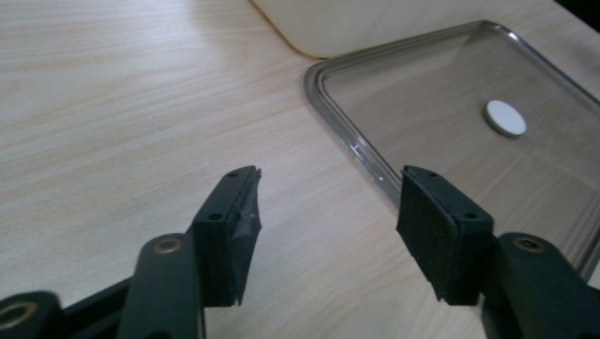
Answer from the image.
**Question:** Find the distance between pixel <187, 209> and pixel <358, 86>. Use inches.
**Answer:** 5.8

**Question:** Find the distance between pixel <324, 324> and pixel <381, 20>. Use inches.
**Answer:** 7.9

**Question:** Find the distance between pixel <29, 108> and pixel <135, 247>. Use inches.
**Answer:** 3.5

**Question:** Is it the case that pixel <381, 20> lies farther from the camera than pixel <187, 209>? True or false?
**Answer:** True

